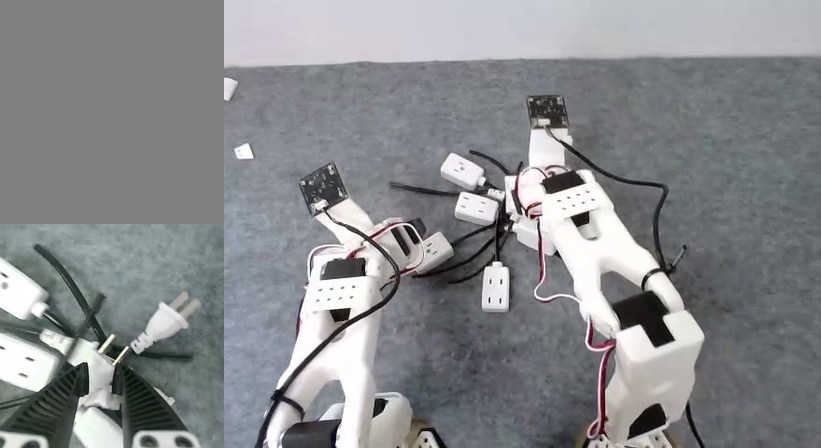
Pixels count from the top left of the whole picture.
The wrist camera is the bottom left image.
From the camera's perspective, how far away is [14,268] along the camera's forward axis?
154 mm

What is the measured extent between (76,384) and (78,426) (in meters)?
0.047

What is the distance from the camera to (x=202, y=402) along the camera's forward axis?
0.514ft

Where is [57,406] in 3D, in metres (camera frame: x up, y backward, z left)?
(-0.031, -0.092, 0.024)

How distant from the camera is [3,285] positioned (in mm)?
153

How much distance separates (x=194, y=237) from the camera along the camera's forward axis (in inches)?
6.27

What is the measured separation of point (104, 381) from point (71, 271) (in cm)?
9.1

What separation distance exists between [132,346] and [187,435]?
0.086m

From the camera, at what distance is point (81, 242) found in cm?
16.9

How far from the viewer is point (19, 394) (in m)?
0.170

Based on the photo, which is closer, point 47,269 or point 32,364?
point 32,364

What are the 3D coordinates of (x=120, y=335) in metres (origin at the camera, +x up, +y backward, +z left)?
(0.000, -0.163, -0.006)

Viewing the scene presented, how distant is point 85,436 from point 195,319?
11.1cm

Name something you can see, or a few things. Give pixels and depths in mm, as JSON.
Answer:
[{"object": "white two-prong plug", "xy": [100, 359], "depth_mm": 154}]

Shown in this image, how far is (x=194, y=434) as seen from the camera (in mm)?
156

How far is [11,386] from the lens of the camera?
0.171 m
